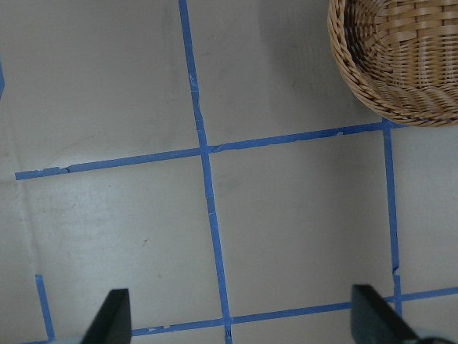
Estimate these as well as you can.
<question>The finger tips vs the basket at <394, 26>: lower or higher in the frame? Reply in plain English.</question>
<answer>In the frame, the finger tips appear lower than the basket at <394, 26>.</answer>
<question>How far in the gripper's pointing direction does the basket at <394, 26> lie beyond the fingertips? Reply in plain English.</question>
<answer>The approach depth from the fingertips to the basket at <394, 26> is about 29.8 cm.</answer>
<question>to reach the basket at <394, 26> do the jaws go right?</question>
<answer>Yes</answer>
